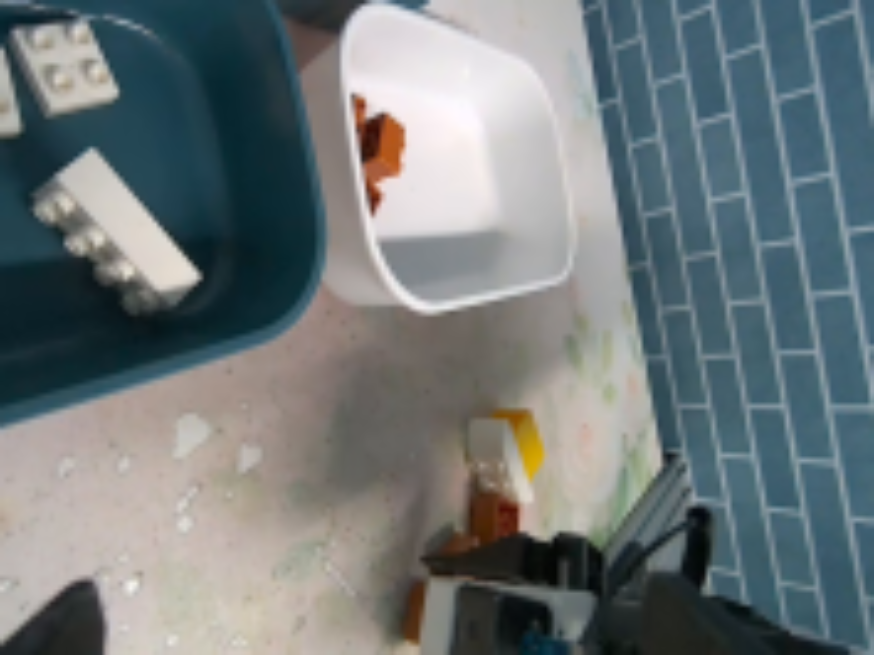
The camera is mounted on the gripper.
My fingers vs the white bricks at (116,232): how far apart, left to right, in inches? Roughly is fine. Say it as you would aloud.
Four inches left
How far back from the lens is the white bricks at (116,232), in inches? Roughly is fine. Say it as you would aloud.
Eight inches
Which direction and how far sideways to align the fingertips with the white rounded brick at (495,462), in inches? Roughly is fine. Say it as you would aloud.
Four inches right
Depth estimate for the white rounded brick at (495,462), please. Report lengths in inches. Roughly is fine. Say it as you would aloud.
Sixteen inches
